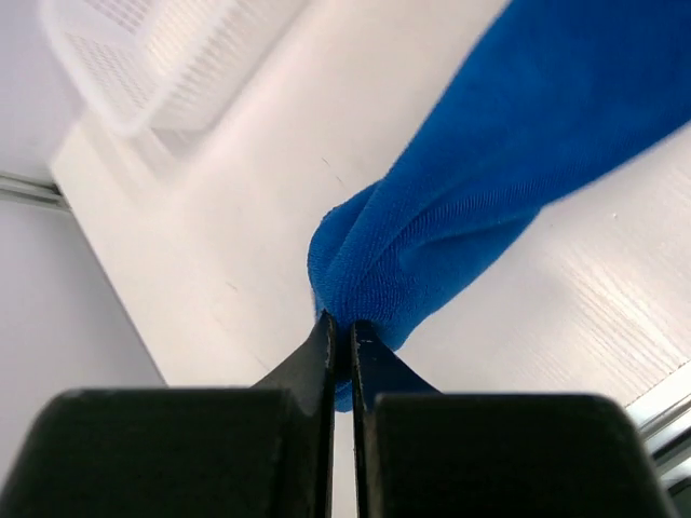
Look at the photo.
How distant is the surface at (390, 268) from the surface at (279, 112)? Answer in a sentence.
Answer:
Measured in 3D, the distance from the surface at (279, 112) to the surface at (390, 268) is 33.0 centimetres.
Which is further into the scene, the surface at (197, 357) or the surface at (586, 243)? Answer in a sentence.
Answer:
Comparing the surface at (586, 243) and the surface at (197, 357), the more distant object is the surface at (197, 357).
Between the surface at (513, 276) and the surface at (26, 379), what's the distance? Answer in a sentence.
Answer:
Measured point to point, the surface at (513, 276) and the surface at (26, 379) are 48.9 centimetres apart.
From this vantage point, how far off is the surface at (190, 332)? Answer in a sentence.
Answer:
The distance between the lens and the surface at (190, 332) is 47.0 centimetres.
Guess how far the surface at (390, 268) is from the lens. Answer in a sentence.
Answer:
In camera coordinates, the surface at (390, 268) has a depth of 15.5 centimetres.
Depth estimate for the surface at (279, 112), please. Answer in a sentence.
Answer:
The camera sees the surface at (279, 112) at a depth of 43.3 centimetres.
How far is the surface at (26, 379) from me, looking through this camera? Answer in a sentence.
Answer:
The range from the camera to the surface at (26, 379) is 43.4 centimetres.
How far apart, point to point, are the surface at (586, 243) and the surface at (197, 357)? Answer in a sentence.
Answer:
The direct distance between the surface at (586, 243) and the surface at (197, 357) works out to 39.5 centimetres.
